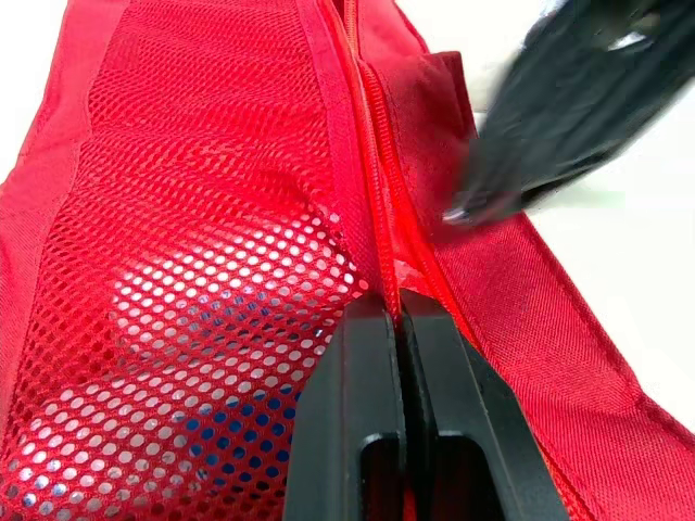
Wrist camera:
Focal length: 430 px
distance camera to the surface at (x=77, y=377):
9.7 centimetres.
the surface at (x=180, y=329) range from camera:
10.2 centimetres.
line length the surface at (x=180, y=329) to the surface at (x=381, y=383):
6.0 centimetres.
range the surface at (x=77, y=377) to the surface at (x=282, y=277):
5.2 centimetres.
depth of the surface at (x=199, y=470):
8.5 centimetres.
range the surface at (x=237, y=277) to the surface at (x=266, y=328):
1.6 centimetres.
